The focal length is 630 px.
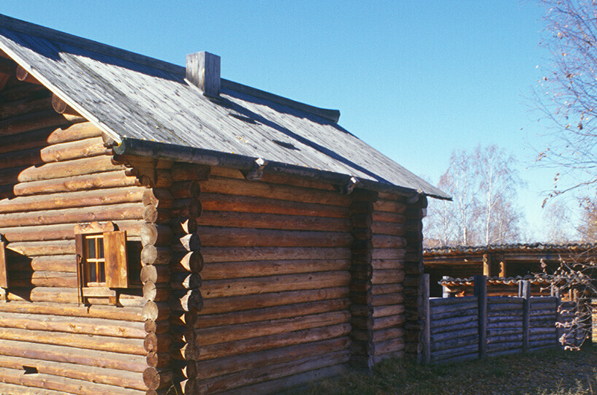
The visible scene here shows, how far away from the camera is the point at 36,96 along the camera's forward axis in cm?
1004

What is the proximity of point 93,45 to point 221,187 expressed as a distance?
14.0ft

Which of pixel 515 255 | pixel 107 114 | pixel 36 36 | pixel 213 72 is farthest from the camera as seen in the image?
pixel 515 255

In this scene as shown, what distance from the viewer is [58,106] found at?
340 inches

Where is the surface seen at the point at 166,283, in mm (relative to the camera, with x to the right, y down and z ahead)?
(-1756, 1150, 8333)

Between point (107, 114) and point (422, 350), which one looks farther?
point (422, 350)

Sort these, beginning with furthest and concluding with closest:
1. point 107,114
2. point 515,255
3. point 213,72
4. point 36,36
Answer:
1. point 515,255
2. point 213,72
3. point 36,36
4. point 107,114

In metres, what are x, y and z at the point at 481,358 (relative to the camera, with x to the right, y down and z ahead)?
(4.27, 3.75, 15.13)

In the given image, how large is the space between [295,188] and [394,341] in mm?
4556

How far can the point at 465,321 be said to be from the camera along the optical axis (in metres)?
14.8

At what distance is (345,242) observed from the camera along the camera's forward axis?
1181cm

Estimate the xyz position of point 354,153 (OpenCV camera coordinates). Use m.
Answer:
(1.22, -0.97, 14.01)

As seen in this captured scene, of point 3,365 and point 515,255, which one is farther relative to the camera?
point 515,255

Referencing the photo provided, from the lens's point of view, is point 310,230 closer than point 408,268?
Yes

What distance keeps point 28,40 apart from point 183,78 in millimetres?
3765

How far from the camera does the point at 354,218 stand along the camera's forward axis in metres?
12.0

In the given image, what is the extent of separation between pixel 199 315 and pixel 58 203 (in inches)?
118

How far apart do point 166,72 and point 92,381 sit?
635cm

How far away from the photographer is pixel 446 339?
14265 millimetres

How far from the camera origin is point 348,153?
13664mm

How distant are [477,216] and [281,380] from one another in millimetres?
35409

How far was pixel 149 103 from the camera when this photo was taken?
9681 mm

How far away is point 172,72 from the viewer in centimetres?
1285
